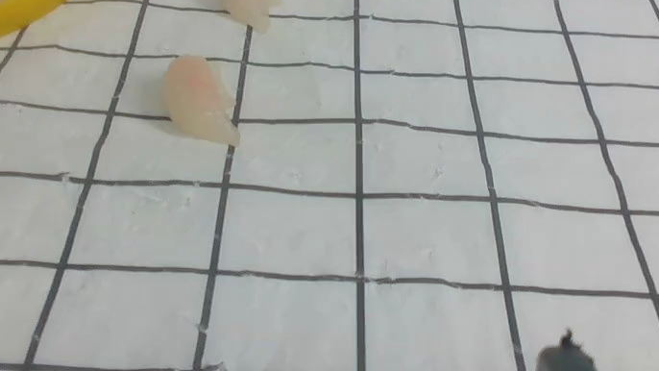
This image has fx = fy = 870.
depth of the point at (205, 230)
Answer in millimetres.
Roughly 299 mm from the viewpoint.
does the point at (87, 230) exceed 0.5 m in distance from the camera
No.
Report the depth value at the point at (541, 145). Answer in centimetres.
That's 34.3 cm.
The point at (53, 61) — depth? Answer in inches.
Somewhere near 14.4 in.
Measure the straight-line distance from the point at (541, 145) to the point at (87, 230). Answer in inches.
I'd say 6.9 in.
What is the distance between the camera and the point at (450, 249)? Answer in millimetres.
That's 299 mm.
